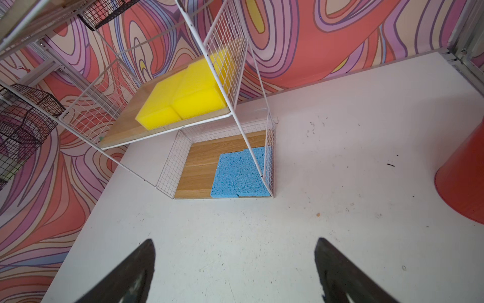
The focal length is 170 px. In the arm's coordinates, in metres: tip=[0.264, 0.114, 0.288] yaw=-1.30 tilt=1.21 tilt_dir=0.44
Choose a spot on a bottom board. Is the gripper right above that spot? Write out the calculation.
Bottom board: pixel (195, 182)
Going straight down, the gripper lands at: (296, 286)
Gap right in the image ~ -0.227 m
Gap up in the image ~ 0.237 m
Image right, in the arm's axes = (cos(yaw), sin(yaw)) = (cos(-1.30), sin(-1.30)) = (0.267, -0.964)
Image up, in the arm's axes = (-sin(yaw), cos(yaw)) = (0.964, 0.267)
Move = gap right * image right + gap up * image up = -0.227 * (0.267, -0.964) + 0.237 * (0.964, 0.267) = (0.168, 0.282) m
Goal = tip + move = (0.264, 0.114) + (0.168, 0.282) = (0.432, 0.396) m
Distance to move = sqrt(0.168**2 + 0.282**2) = 0.328 m
Lined up (within 0.02 m)? 0.328 >= 0.02, so no
